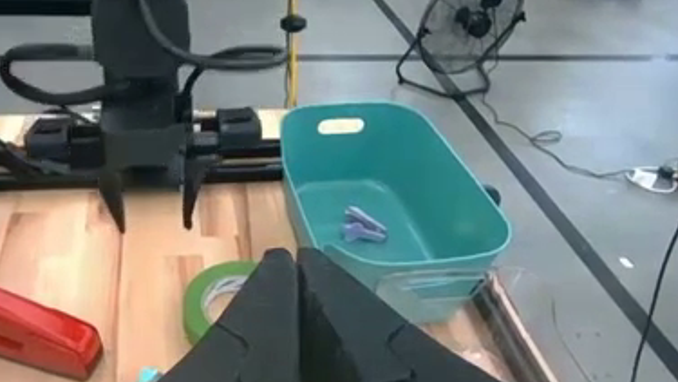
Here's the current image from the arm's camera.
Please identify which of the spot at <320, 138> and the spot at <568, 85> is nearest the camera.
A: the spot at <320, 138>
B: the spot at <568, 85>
A
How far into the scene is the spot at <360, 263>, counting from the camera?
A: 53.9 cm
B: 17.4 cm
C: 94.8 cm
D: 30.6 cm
A
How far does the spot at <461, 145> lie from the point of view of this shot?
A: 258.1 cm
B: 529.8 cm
A
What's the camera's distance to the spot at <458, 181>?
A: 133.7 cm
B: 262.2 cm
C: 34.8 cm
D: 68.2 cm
D
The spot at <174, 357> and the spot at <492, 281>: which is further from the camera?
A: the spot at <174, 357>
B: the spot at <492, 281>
B
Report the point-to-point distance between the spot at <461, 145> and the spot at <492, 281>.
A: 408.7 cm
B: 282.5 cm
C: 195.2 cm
C
